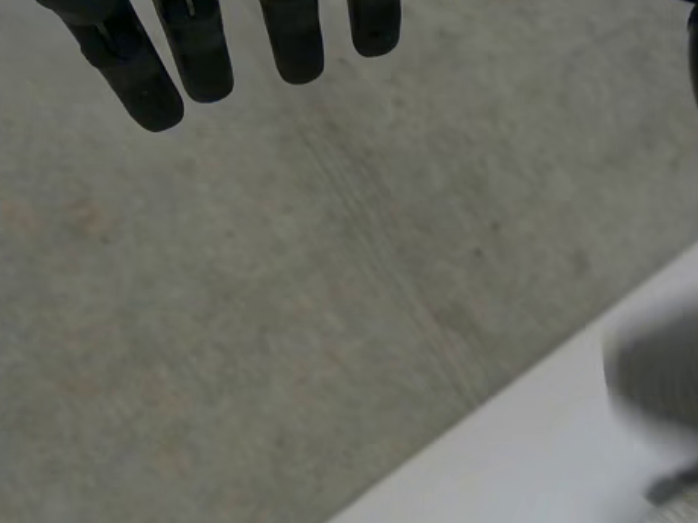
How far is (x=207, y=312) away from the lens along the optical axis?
638 mm

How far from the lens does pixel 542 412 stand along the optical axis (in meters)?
0.57

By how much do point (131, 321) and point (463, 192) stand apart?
39.5 centimetres

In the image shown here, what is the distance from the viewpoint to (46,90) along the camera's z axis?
0.63 m

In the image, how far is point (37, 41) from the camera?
2.080 ft

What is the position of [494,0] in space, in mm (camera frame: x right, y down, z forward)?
(183, -327, 743)

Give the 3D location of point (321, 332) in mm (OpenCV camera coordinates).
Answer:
(-29, 78, 660)

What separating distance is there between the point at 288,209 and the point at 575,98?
15.70 inches

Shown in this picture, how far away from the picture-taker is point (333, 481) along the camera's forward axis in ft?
2.12

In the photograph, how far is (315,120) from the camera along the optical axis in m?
0.68

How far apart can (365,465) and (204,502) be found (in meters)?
0.17

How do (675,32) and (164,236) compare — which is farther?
(675,32)

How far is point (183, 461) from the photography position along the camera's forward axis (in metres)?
0.62

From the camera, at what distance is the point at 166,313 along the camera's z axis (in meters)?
0.63

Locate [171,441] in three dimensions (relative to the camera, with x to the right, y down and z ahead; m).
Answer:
(-0.181, 0.185, 0.618)

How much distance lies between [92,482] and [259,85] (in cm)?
44.8

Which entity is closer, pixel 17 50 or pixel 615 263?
pixel 17 50

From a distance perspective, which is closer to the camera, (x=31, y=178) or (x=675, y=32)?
(x=31, y=178)

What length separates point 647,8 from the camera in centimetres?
78.9

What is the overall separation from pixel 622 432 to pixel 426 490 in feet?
0.66

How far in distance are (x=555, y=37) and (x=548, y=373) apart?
16.88 inches
